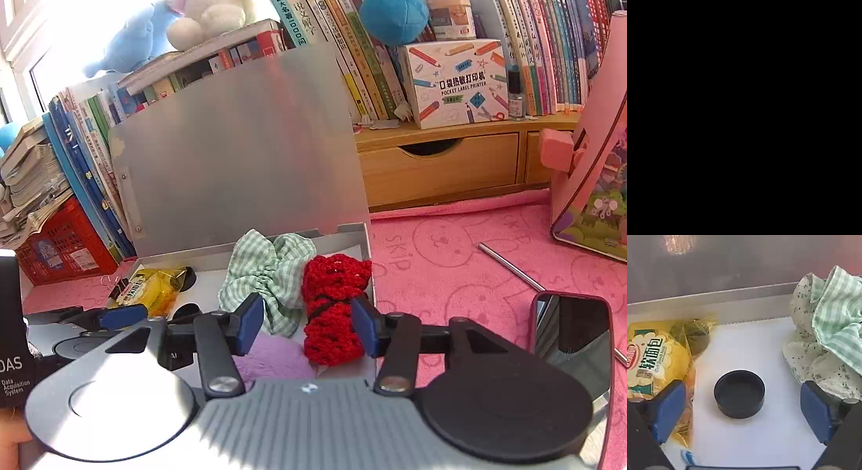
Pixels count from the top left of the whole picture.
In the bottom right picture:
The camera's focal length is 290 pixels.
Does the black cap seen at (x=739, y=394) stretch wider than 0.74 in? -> yes
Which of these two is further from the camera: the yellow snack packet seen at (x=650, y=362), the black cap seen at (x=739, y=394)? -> the black cap
